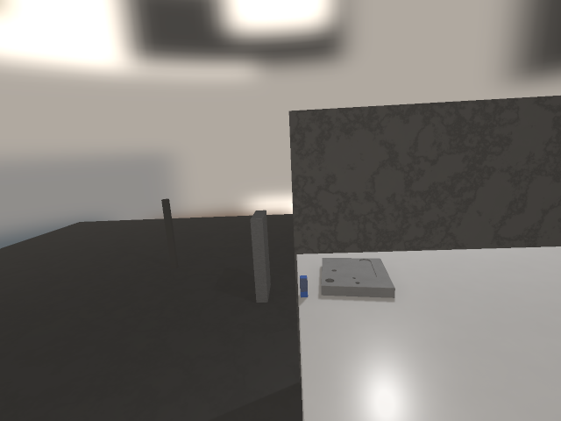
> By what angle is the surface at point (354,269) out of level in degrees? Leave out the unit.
0
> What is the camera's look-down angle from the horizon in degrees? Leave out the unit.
12
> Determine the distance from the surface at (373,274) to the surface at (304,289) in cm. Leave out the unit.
20
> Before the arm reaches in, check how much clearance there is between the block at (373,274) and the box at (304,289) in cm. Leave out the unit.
3
